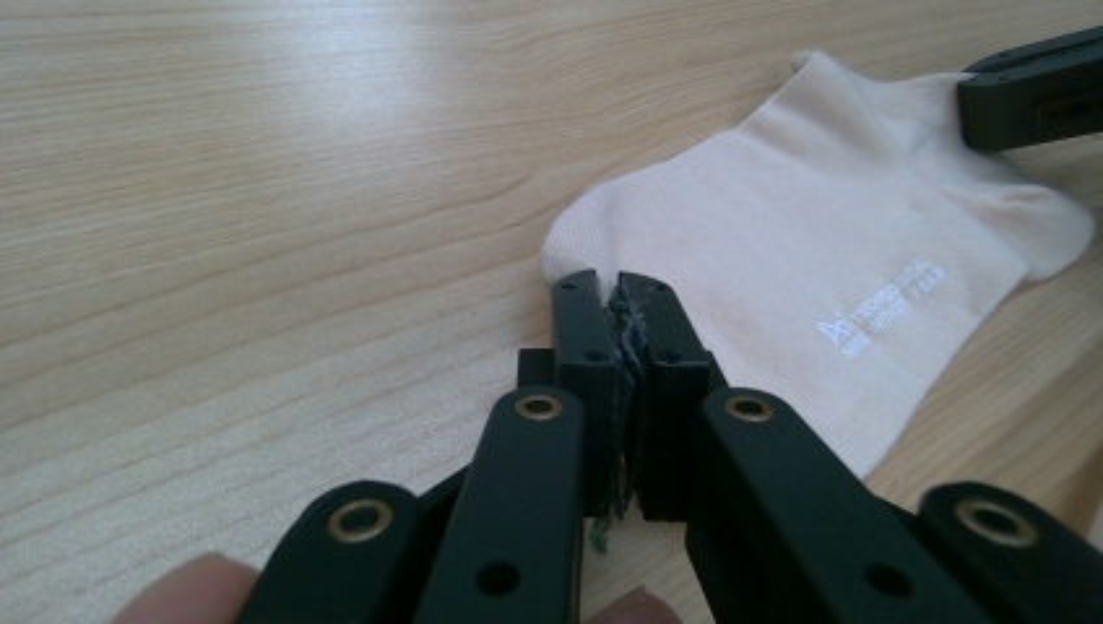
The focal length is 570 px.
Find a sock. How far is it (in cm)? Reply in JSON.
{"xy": [841, 237], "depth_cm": 14.4}
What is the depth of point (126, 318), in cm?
10.4
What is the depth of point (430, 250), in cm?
12.4
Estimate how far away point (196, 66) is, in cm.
13.9
